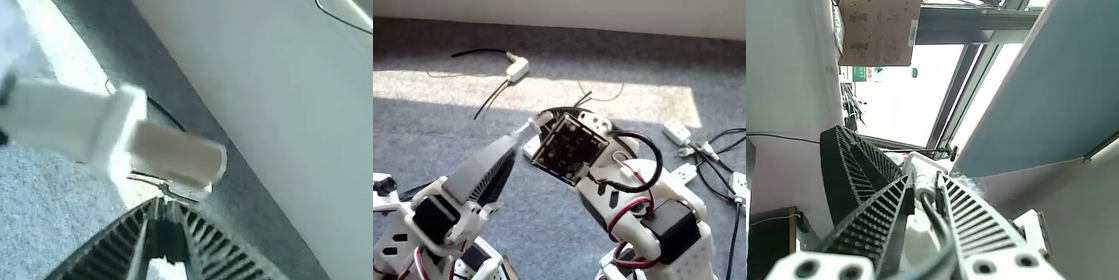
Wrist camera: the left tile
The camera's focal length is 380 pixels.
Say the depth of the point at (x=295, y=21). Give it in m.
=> approx. 0.468 m
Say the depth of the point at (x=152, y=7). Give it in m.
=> approx. 0.640 m
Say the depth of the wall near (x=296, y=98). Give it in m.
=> approx. 0.490 m
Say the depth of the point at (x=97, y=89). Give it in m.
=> approx. 0.503 m
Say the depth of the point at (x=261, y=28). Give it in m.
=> approx. 0.506 m
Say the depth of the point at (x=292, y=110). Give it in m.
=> approx. 0.497 m
